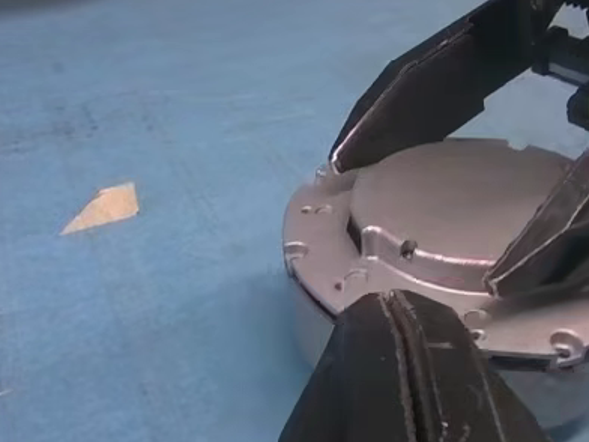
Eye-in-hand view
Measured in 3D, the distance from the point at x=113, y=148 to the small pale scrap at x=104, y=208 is 4.7 cm.
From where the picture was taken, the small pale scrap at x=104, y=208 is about 23.1 cm away.
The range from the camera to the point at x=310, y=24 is 38.3 cm.
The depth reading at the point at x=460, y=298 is 12.6 cm.
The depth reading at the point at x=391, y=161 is 16.3 cm.
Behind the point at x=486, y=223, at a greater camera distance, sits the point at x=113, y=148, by 13.4 cm.
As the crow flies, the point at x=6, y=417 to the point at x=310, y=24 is 30.0 cm.
